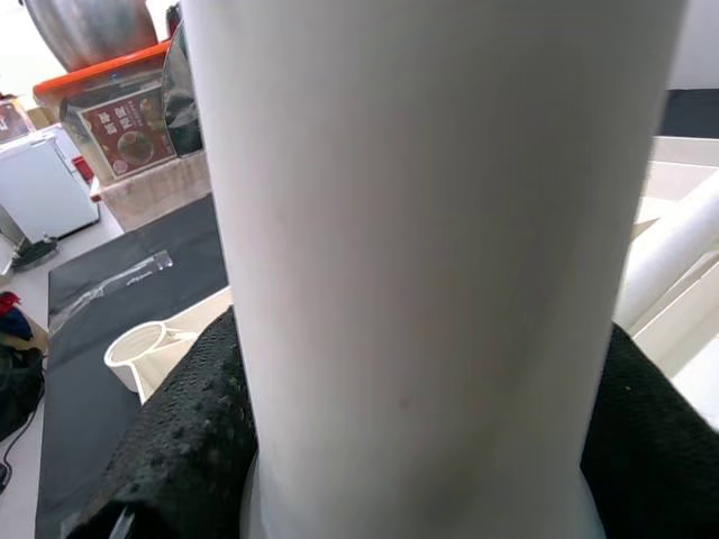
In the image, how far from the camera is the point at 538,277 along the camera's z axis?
5.9 cm

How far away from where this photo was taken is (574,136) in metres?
0.054

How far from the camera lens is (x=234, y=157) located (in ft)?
0.200

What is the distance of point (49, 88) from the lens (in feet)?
3.718

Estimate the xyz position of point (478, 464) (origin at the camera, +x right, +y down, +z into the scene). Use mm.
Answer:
(16, 28, 65)

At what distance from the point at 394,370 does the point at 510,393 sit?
16 millimetres

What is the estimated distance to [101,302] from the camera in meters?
0.584

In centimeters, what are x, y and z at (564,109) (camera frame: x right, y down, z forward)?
(2.3, -1.9, 5.3)

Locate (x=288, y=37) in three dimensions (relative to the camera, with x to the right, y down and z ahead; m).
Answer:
(-0.009, -0.027, 0.053)

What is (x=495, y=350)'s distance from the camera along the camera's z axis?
0.197 ft

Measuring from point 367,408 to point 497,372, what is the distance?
1.8 cm

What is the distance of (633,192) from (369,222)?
0.036 metres

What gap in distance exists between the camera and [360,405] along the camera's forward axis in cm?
6.2

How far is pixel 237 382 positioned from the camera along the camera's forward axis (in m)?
0.067

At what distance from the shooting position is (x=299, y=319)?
0.062 meters

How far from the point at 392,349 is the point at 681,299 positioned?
244 mm

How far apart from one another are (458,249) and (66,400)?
48.5 centimetres
